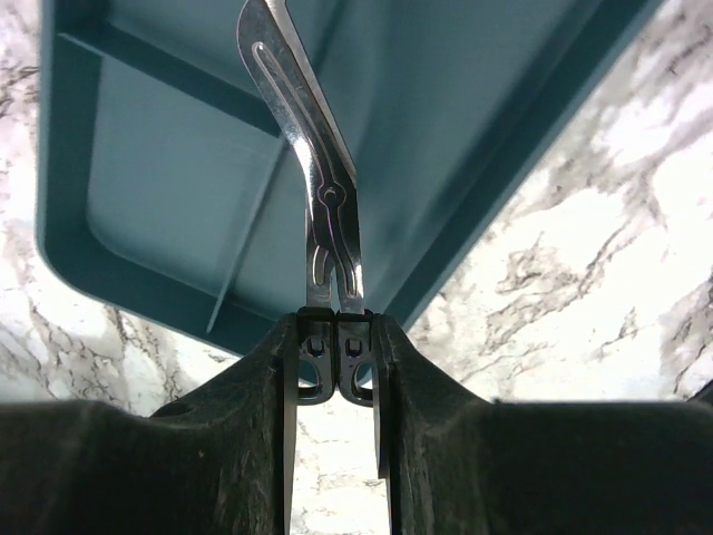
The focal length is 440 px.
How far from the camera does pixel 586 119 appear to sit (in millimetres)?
158

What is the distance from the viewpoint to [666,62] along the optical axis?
0.145m

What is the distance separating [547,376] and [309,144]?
0.190 meters

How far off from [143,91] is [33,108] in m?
0.051

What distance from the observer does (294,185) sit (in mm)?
184

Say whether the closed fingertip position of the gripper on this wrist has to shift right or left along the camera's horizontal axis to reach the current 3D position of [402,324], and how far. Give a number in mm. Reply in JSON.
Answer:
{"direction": "right", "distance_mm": 26}

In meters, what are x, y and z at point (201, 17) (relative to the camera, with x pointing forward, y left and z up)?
(0.150, 0.055, 0.087)

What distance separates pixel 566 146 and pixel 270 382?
0.462 ft

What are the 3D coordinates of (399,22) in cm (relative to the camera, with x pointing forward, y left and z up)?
(14.6, -1.4, 8.3)

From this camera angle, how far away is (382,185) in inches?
7.09

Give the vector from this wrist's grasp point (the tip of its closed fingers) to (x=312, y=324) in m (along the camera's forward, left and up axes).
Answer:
(-0.016, 0.007, 0.001)

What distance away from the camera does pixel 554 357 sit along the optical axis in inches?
8.92

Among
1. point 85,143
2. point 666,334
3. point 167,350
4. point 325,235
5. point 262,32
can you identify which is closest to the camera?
point 262,32

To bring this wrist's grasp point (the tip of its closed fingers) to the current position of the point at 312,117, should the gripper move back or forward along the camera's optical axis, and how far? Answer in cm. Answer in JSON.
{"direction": "back", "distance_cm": 4.2}

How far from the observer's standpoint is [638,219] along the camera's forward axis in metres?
0.178

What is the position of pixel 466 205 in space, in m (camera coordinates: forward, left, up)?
(0.175, -0.043, 0.025)

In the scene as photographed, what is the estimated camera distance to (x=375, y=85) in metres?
0.158

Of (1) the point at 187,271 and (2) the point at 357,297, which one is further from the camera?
(1) the point at 187,271

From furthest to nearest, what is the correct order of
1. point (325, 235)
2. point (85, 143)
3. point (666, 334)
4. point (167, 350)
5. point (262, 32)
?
1. point (167, 350)
2. point (666, 334)
3. point (85, 143)
4. point (325, 235)
5. point (262, 32)

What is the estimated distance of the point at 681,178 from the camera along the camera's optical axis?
16.7 centimetres

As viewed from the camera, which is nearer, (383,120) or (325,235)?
(325,235)

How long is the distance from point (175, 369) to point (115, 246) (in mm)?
87

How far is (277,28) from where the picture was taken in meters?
0.097

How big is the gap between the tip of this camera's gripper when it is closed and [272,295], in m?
0.080

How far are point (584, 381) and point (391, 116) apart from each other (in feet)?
0.575

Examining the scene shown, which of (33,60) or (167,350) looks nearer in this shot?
(33,60)

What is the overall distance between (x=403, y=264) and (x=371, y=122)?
6.6 cm
